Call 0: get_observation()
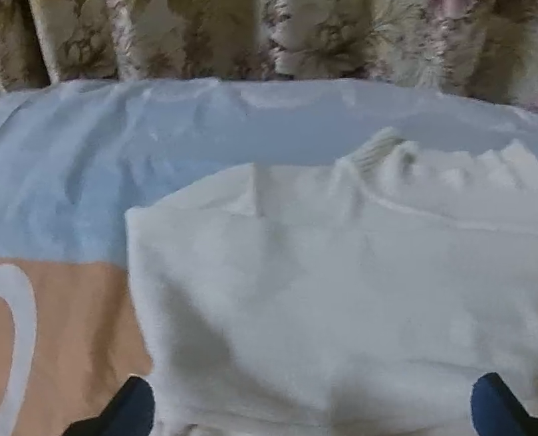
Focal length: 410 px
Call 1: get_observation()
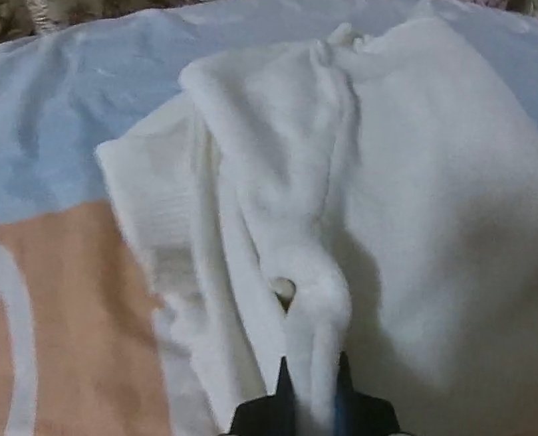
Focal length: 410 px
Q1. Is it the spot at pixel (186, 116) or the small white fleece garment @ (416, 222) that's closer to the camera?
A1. From the camera's viewpoint, the closer of the spot at pixel (186, 116) and the small white fleece garment @ (416, 222) is the small white fleece garment @ (416, 222).

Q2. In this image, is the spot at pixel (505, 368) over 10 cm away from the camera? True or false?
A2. true

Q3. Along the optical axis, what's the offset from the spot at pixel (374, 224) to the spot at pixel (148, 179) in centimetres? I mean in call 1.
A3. Seen from the camera, the spot at pixel (148, 179) lies further off than the spot at pixel (374, 224) by about 4 cm.

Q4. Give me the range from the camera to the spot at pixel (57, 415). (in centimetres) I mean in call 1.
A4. In camera coordinates, the spot at pixel (57, 415) has a depth of 15 cm.

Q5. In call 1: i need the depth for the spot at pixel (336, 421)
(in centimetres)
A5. Seen from the camera, the spot at pixel (336, 421) lies at a depth of 9 cm.

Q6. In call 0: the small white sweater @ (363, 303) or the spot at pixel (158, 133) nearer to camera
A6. Of the small white sweater @ (363, 303) and the spot at pixel (158, 133), nearest the camera position is the small white sweater @ (363, 303).

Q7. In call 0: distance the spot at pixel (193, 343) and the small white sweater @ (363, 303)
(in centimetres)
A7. The real-world distance between the spot at pixel (193, 343) and the small white sweater @ (363, 303) is approximately 9 cm.

